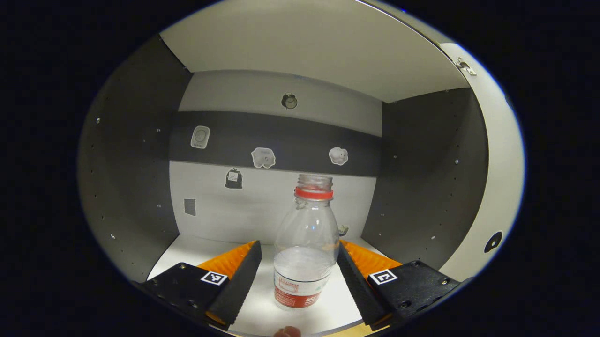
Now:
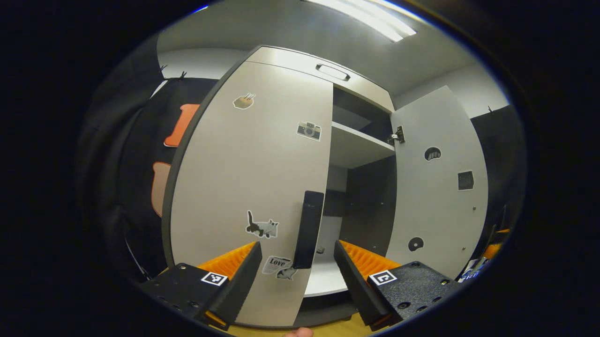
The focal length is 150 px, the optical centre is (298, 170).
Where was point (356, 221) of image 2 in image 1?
[402, 188]
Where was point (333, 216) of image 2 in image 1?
[362, 176]
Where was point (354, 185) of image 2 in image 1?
[396, 125]
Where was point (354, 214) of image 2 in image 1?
[399, 175]
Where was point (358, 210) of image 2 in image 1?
[407, 169]
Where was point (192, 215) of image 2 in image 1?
out of view
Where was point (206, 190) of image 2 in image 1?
out of view
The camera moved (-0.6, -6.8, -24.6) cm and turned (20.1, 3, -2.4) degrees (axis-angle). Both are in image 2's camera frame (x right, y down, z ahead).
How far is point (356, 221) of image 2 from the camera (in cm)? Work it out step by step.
Match in image 1: (402, 188)
Lens distortion: too large to triangulate
Depth: about 48.6 cm
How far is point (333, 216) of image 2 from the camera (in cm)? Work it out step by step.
Match in image 1: (362, 176)
Lens distortion: too large to triangulate
Depth: about 56.5 cm
